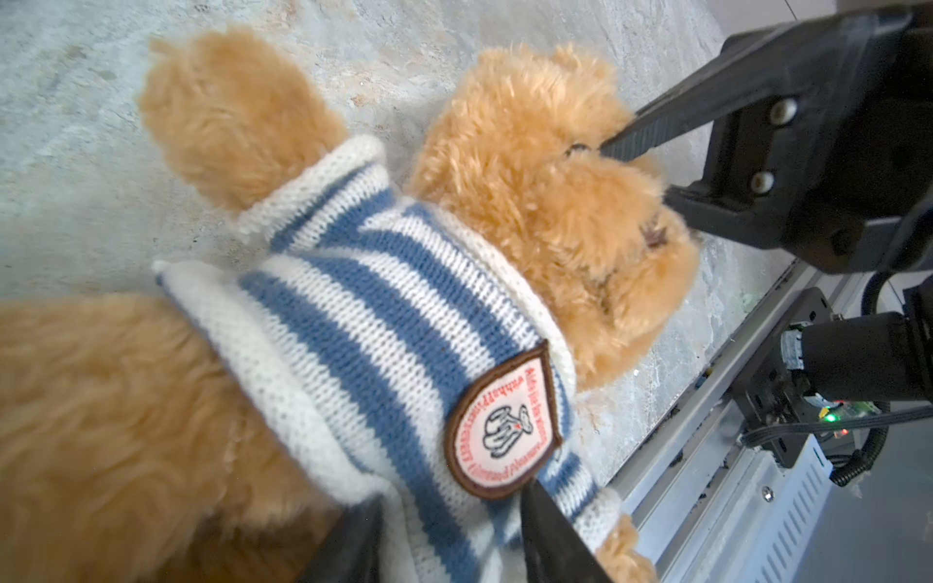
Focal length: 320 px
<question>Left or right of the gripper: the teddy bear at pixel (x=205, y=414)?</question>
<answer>Left.</answer>
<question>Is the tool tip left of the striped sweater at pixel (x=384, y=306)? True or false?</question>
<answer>False.</answer>
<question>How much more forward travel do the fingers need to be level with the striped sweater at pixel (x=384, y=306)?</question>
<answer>0.3 inches.</answer>
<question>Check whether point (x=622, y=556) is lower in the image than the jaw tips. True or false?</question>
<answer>True.</answer>
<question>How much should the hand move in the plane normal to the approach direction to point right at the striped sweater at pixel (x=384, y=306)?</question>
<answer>Left: 0.6 inches, up: 2.1 inches.</answer>
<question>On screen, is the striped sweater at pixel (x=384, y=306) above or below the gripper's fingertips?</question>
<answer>Above.</answer>
